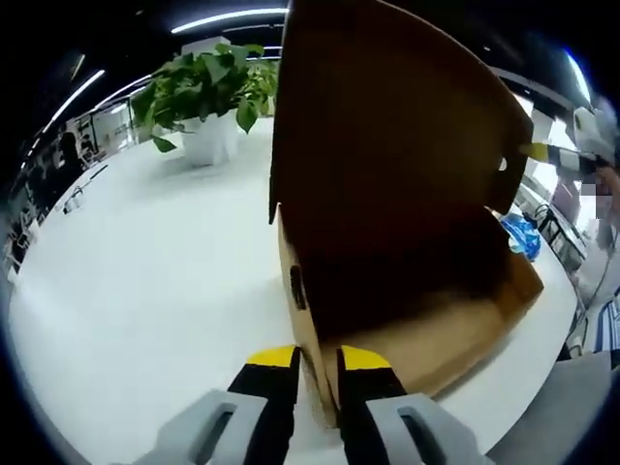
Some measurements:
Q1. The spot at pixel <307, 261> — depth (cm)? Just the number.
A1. 20.7

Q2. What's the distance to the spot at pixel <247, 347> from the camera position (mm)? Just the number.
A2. 163

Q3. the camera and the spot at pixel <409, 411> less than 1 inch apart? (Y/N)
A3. N

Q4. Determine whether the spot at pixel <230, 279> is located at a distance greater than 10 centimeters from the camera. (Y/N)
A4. Y

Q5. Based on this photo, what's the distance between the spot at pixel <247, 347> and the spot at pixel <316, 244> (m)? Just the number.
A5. 0.116

